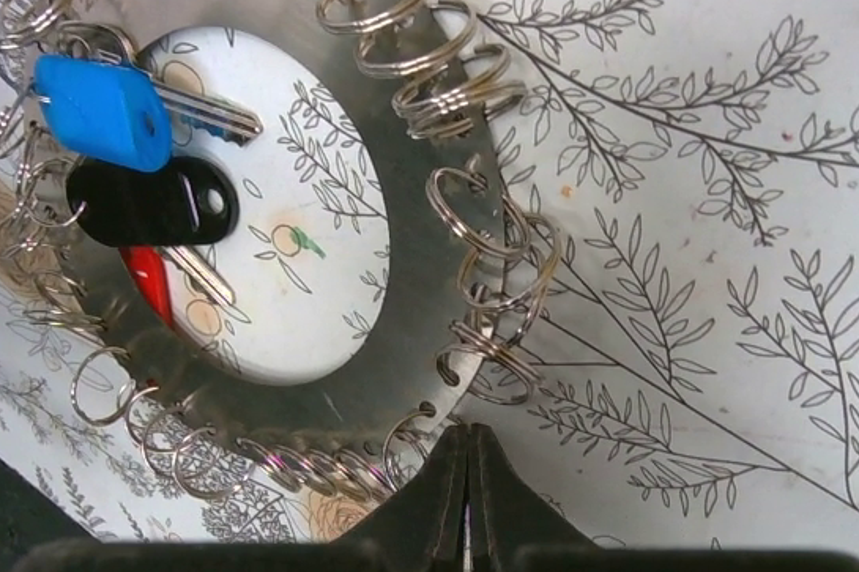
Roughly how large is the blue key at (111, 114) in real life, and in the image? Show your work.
Physical size ~ 3.1 cm
Edge pixels: (42, 103), (171, 124)
Size in pixels = sqrt((171 - 42)**2 + (124 - 103)**2) = 131 px
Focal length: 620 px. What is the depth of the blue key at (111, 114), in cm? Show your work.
Distance from the camera = focal length * physical size / size in pixels = 620 * 3.1 / 131 = 14.7 cm
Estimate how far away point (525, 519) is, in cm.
8.8
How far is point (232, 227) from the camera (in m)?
0.156
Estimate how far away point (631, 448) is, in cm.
13.6
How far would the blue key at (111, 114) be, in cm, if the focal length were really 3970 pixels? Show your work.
Distance from the camera = focal length * physical size / size in pixels = 3970 * 3.1 / 131 = 93.9 cm
